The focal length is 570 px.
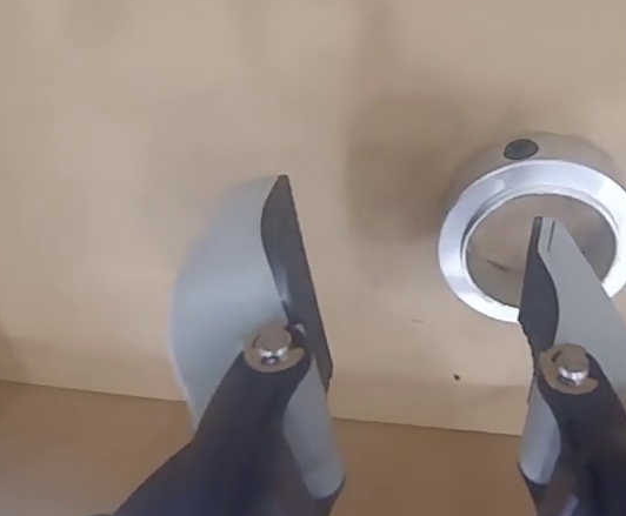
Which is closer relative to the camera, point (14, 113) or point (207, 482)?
point (207, 482)

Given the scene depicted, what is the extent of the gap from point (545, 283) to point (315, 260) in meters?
0.070

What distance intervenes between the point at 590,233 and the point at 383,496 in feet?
0.361

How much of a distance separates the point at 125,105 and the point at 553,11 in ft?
0.341

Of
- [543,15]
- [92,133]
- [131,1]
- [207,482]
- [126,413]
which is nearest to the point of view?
[207,482]

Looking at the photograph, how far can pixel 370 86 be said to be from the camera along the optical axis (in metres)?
0.129

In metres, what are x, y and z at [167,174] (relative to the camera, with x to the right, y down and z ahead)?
(-0.038, -0.022, 0.157)

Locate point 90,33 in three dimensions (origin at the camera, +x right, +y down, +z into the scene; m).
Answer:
(-0.051, -0.052, 0.138)

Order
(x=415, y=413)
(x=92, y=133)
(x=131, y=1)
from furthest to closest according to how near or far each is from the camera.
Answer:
(x=415, y=413), (x=92, y=133), (x=131, y=1)

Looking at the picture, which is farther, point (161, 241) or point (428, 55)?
point (161, 241)

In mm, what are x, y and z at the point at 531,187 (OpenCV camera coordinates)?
(49, -16, 120)

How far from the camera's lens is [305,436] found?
96mm

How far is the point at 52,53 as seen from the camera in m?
0.143

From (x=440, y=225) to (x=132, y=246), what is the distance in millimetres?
90

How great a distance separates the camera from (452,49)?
119mm

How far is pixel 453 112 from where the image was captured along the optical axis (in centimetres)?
12.7

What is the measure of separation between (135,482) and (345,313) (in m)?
0.090

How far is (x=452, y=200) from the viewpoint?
0.132 m

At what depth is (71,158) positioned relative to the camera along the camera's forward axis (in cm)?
16.1

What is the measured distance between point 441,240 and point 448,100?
3.3 cm

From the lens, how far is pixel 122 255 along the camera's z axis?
0.585 feet

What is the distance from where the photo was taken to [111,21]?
0.135 m
